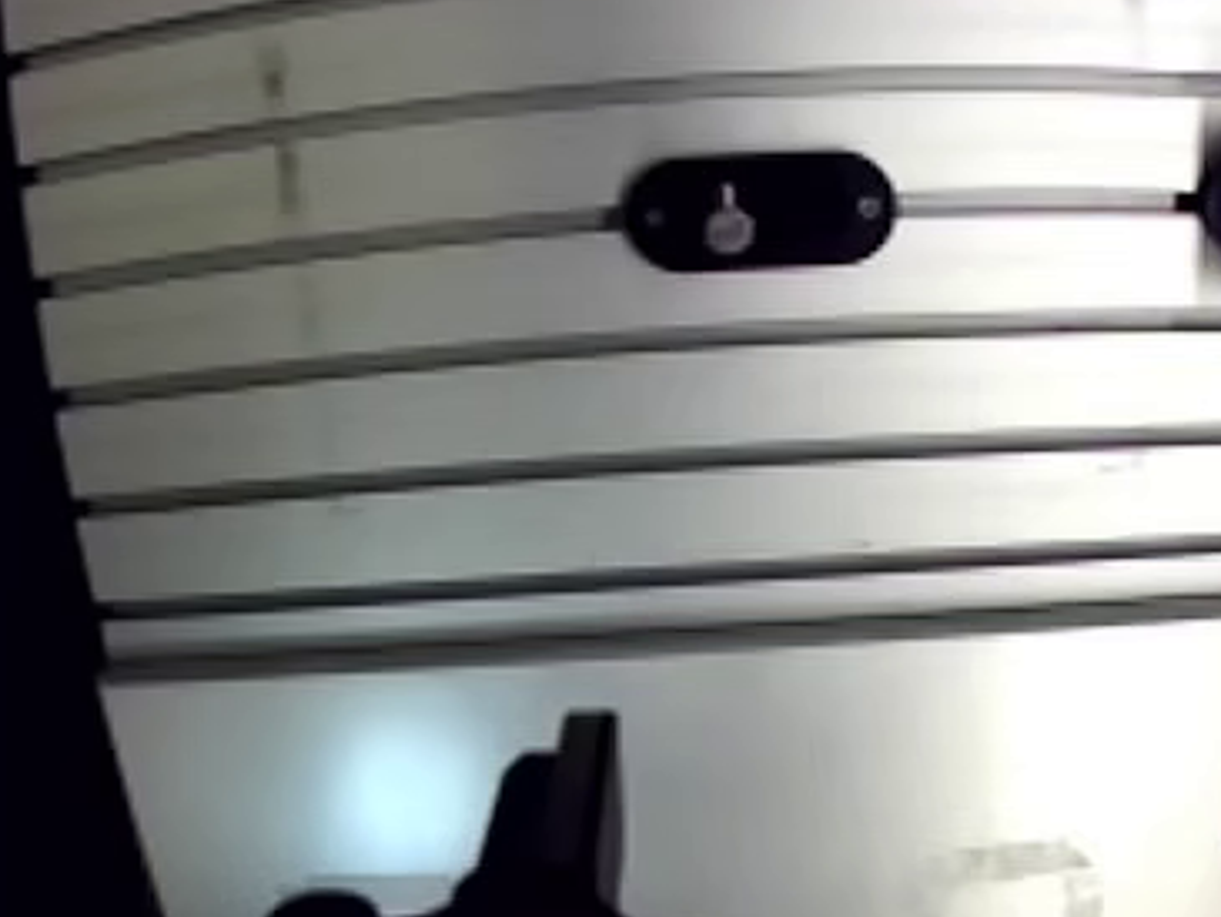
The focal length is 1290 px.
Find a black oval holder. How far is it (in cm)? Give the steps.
Pixel: (821, 209)
Edge pixels: (749, 155), (755, 269)
Size in the image = √((755 − 749)² + (269 − 155)²) = 114 px
Physical size ≈ 4.5 cm
Distance from the camera = focal length × physical size ÷ size in the image = 1290 × 4.5 ÷ 114 = 50.9 cm
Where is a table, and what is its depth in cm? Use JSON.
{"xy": [804, 500], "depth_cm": 52.8}
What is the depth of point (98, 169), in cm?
47.7
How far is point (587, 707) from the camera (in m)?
0.543
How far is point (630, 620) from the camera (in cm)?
54.5
